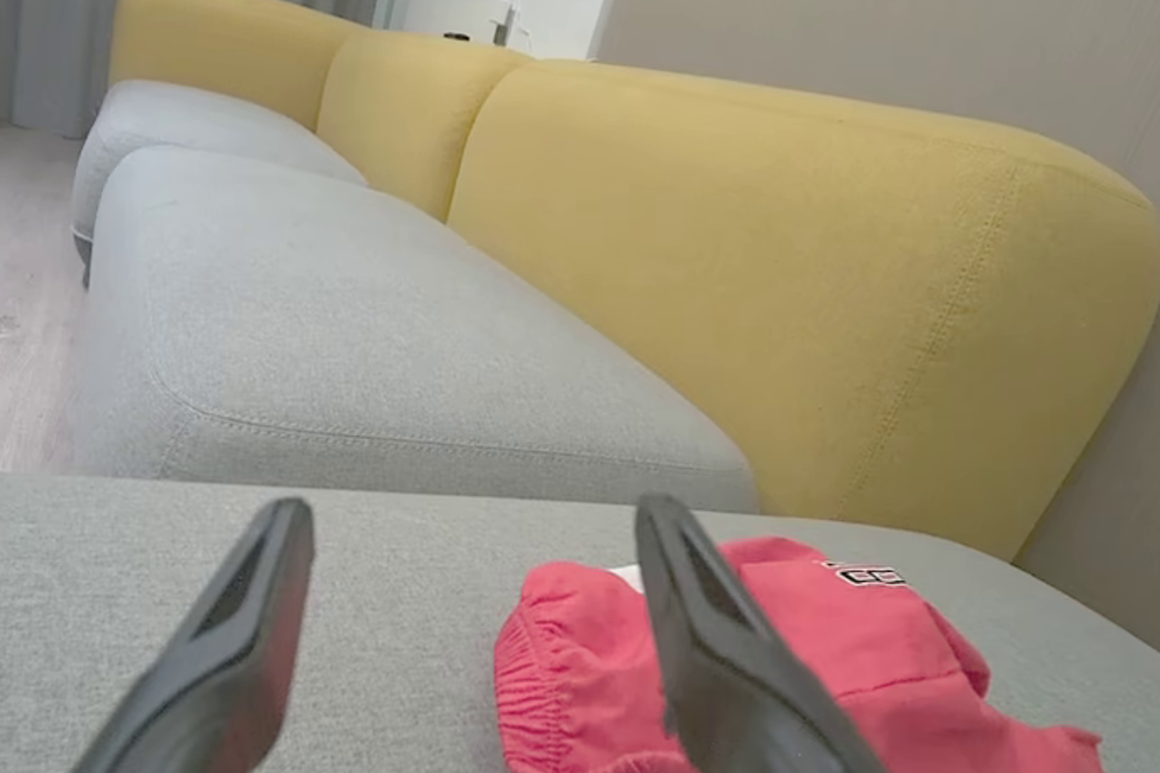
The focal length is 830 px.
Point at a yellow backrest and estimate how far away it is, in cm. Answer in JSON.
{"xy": [877, 270], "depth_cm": 72.8}
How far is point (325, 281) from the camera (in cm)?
77.1
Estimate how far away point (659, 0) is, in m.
1.59
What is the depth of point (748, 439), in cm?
83.3
